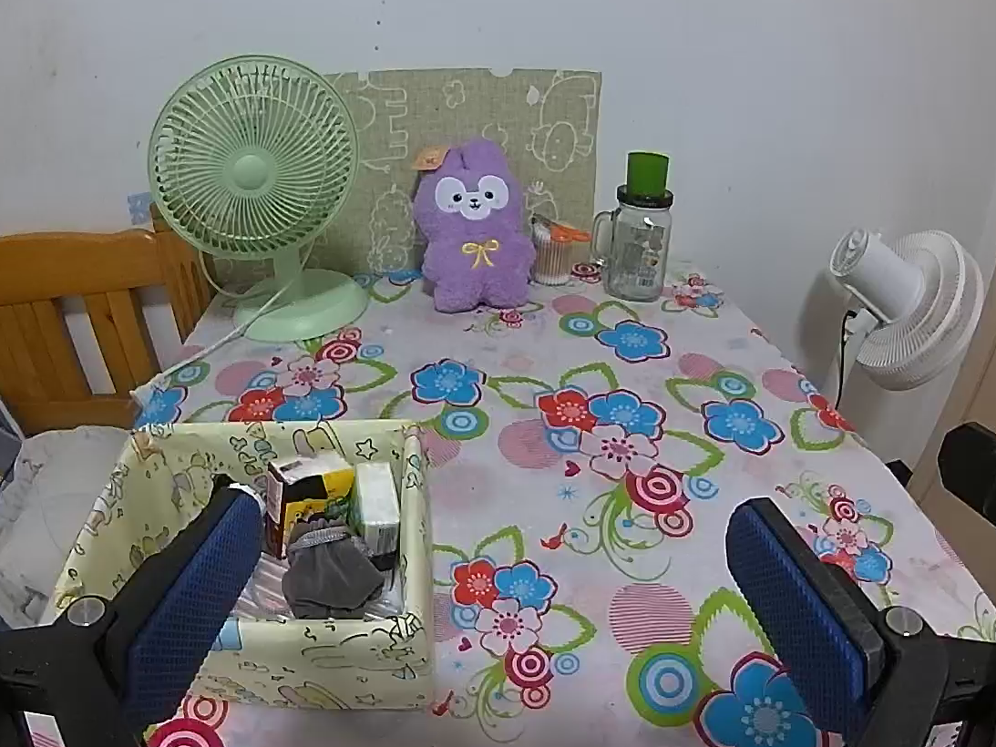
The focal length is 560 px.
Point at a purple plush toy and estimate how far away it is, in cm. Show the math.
Position in the image: (475, 225)
Edge pixels: (422, 233), (524, 219)
Span in pixels = sqrt((524 - 422)**2 + (233 - 219)**2) = 103 px
Actual span ~ 12.9 cm
Depth = focal length * actual span / span in pixels = 560 * 12.9 / 103 = 70.1 cm
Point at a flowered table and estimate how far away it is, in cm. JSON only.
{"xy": [576, 453], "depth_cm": 46.6}
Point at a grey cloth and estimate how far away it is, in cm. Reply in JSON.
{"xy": [329, 576], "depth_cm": 26.7}
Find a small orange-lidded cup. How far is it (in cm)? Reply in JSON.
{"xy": [559, 248], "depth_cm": 73.2}
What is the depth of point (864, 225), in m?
0.879
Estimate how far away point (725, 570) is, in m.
0.349
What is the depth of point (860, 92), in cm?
75.2
